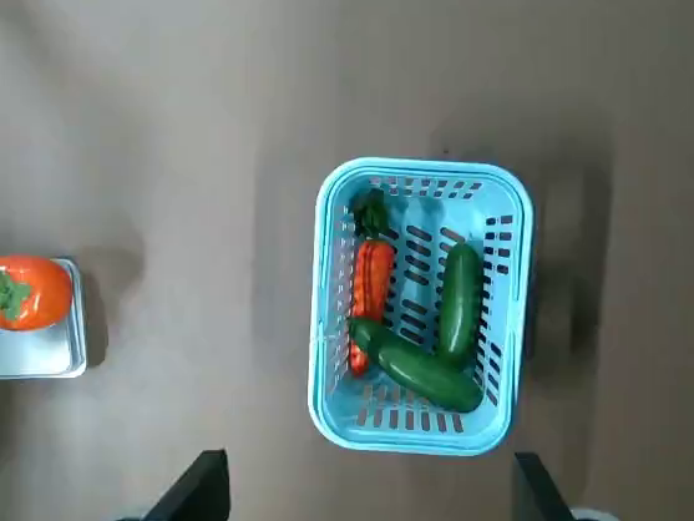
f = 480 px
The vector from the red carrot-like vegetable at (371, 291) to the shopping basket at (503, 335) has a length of 16.5cm.
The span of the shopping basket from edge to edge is 20.0cm.
